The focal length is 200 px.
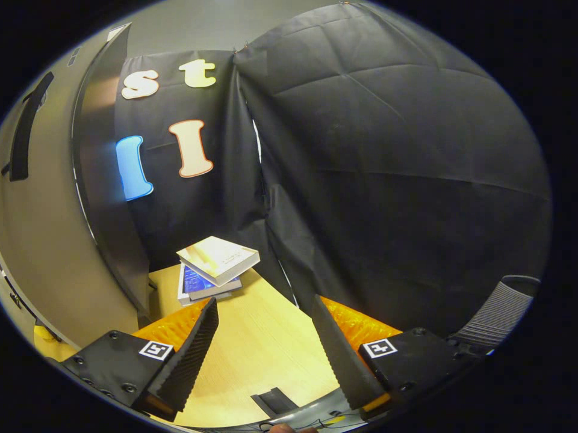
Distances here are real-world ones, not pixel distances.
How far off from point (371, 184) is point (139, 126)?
915mm

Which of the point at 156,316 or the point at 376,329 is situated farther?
the point at 156,316

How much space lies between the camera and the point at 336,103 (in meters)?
0.479

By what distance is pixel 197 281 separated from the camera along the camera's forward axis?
477 millimetres

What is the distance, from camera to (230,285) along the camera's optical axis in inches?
18.93

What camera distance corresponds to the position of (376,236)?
0.560 meters

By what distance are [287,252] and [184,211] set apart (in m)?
0.527

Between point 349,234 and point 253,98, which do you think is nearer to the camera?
point 349,234

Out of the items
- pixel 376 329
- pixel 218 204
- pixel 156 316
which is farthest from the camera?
pixel 218 204

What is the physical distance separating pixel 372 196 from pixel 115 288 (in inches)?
26.38

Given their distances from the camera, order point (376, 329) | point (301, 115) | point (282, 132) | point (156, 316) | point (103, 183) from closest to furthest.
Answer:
point (376, 329) < point (103, 183) < point (156, 316) < point (301, 115) < point (282, 132)

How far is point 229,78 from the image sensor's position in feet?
2.553

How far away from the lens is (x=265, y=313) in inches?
17.03

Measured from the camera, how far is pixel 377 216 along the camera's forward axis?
53.6 centimetres

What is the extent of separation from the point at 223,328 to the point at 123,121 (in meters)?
0.941

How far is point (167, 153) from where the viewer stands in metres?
0.656

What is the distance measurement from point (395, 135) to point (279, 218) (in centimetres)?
66.2

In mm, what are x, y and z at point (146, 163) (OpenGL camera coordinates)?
(-571, 252, -594)

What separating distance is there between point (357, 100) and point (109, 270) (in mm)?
743

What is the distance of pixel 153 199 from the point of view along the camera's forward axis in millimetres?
641

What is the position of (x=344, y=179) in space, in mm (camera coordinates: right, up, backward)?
(179, 132, -583)

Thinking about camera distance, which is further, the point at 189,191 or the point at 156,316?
the point at 189,191

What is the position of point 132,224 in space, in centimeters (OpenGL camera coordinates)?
(-47.8, -2.6, -44.6)
